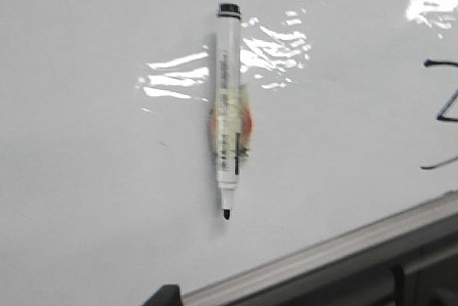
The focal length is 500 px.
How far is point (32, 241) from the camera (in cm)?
31.5
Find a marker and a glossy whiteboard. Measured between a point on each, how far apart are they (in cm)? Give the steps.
Marker: at (228, 130), depth ≈ 33.0 cm
Glossy whiteboard: at (98, 212), depth ≈ 32.6 cm
Difference in the image plane ≈ 9.8 cm
Depth difference = 33.0 - 32.6 = 0.4 cm
Straight-line distance = sqrt(difference in the image plane^2 + depth difference^2) = sqrt(9.8^2 + 0.4^2) = 9.8 cm
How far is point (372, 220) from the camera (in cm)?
39.5
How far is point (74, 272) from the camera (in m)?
0.326
